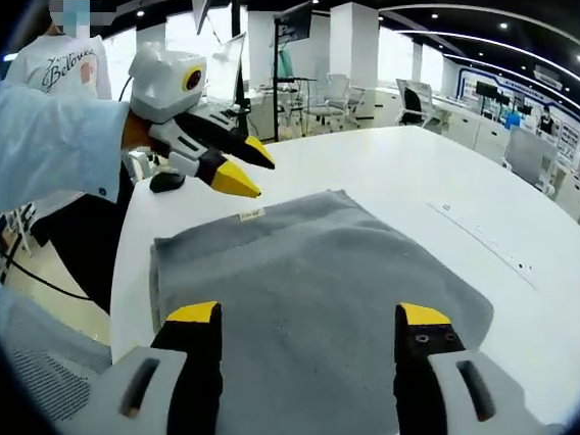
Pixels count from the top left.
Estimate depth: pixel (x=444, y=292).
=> 20.7 centimetres
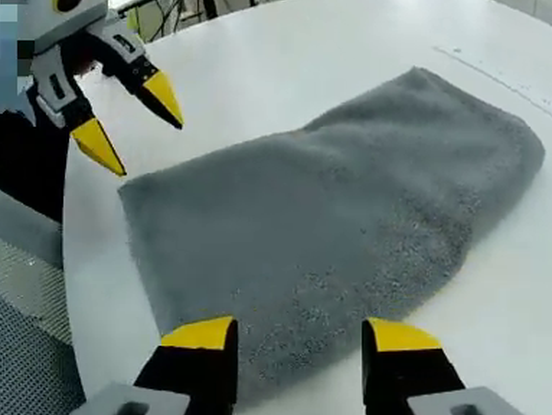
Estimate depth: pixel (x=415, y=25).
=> 46.0 centimetres
